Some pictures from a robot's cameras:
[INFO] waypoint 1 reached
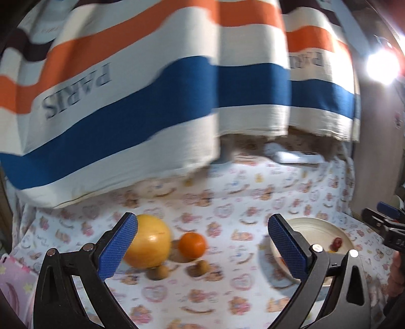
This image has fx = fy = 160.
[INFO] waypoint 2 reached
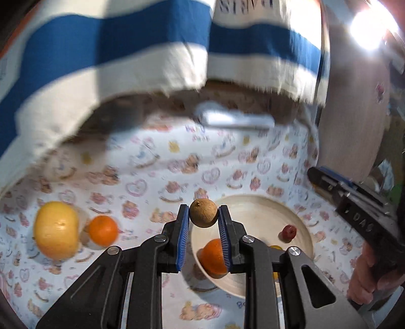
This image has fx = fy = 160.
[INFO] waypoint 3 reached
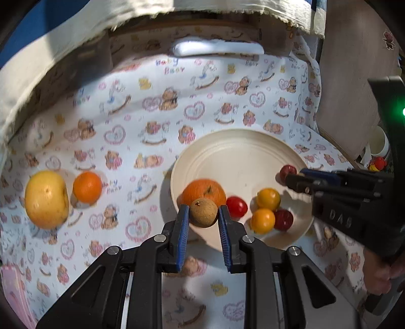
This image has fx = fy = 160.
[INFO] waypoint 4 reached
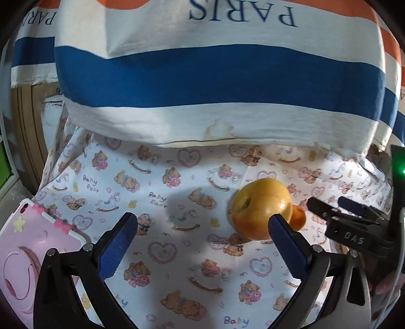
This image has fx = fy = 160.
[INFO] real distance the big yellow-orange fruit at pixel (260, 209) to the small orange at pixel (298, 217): 10.5 centimeters
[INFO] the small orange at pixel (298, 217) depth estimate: 20.9 centimeters
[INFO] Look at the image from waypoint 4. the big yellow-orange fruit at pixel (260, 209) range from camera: 16.5 centimeters
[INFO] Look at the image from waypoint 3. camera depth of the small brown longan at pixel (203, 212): 11.2 centimeters
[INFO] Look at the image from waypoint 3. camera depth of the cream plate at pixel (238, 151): 24.0 centimeters
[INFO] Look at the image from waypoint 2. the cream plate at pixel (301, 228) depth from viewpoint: 21.5 centimeters
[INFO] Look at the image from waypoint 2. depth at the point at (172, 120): 24.3 centimeters
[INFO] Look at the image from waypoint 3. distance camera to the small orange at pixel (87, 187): 17.3 centimeters
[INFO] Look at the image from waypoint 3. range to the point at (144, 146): 24.0 centimeters
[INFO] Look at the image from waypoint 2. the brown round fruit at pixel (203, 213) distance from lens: 11.2 centimeters
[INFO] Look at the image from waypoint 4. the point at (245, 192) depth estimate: 20.2 centimeters
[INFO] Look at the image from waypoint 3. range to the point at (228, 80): 21.9 centimeters
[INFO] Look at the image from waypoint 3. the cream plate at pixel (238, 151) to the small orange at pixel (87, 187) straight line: 23.3 centimeters
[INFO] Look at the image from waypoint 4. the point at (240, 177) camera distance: 24.7 centimeters
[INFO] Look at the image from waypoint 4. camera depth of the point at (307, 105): 12.7 centimeters
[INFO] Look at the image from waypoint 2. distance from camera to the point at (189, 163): 25.0 centimeters
